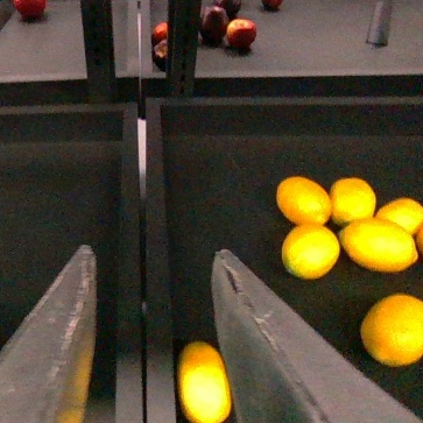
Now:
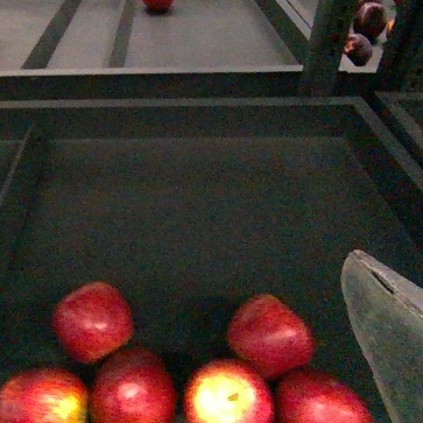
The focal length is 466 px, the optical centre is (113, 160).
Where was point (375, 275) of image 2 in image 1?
on the gripper
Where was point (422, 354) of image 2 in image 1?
on the gripper
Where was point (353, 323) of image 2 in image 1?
on the gripper
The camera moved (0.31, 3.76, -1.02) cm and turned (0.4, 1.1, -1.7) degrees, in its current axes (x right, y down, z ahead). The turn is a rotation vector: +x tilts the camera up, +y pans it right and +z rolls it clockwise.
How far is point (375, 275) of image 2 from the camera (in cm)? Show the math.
Match in image 1: it moves with the camera, so can't triangulate
Estimated depth ≈ 8.8 cm
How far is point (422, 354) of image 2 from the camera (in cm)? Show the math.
Match in image 1: it moves with the camera, so can't triangulate
Estimated depth ≈ 7.6 cm
